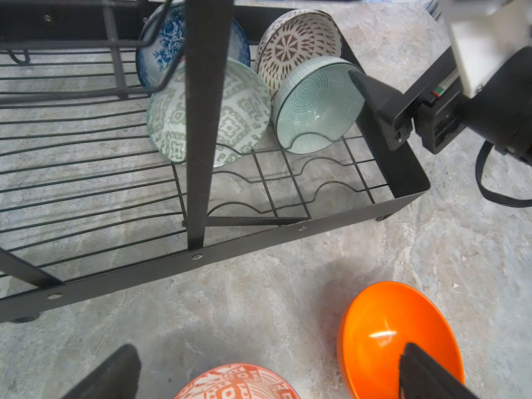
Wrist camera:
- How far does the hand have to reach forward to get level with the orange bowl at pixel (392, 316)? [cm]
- It's 12.1 cm.
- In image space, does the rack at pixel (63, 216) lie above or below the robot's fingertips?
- In the photo, the rack at pixel (63, 216) is above the robot's fingertips.
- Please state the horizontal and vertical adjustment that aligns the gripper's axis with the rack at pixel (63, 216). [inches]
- The alignment correction needed for the rack at pixel (63, 216) in gripper coordinates is 7.6 in left and 1.5 in down.
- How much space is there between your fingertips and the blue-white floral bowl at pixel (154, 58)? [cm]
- About 30.8 cm from the blue-white floral bowl at pixel (154, 58).
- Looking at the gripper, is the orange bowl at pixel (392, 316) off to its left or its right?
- The answer is right.
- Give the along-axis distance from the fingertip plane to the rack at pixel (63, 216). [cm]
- Approximately 16.4 cm.
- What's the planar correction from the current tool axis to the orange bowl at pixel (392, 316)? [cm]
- The in-plane displacement from the gripper axis to the orange bowl at pixel (392, 316) amounts to 11.9 cm right and 11.8 cm down.
